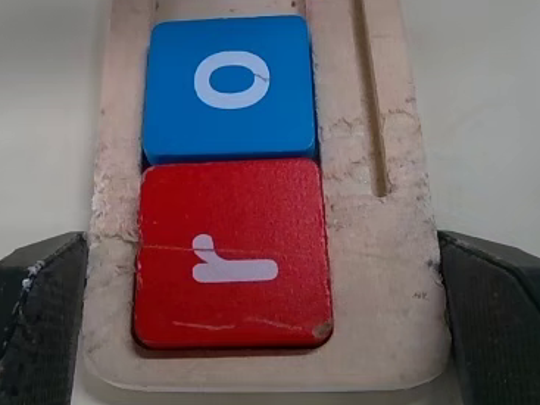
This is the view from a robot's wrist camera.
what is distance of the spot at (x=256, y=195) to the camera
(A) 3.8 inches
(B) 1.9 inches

(A)

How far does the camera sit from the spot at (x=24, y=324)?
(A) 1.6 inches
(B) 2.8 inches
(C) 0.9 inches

(B)

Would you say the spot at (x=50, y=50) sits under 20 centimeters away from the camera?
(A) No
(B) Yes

(B)

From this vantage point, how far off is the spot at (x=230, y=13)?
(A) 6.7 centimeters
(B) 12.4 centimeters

(B)

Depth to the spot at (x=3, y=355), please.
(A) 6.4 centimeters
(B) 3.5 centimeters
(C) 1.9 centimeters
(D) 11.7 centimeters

(A)

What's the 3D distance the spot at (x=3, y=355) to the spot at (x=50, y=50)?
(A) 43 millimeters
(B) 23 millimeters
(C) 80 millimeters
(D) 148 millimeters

(C)

